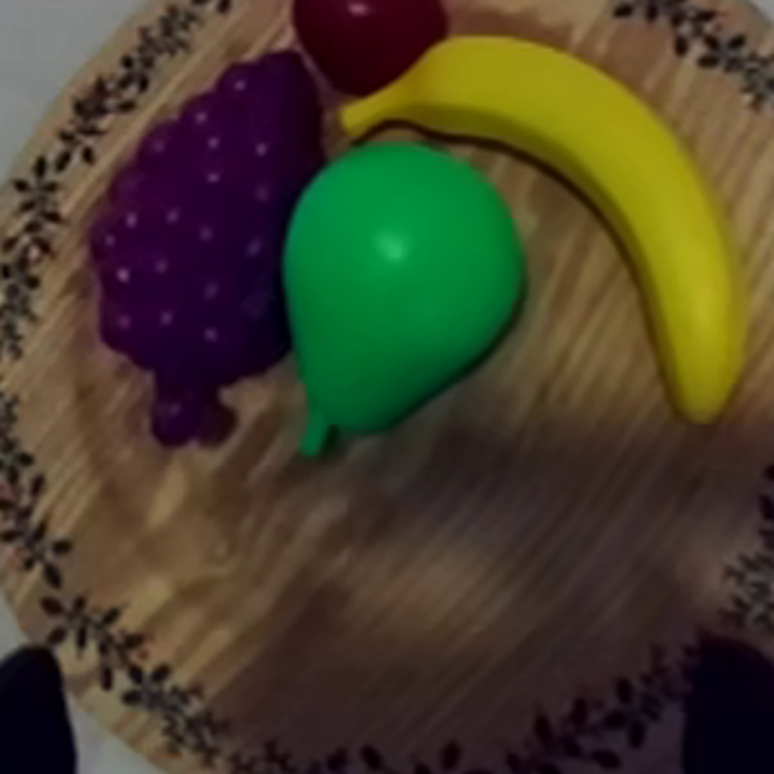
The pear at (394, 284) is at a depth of 25.0 cm.
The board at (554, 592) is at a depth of 27.2 cm.
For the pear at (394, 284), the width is 6.3 cm.
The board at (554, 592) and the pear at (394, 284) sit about 9.4 cm from each other.
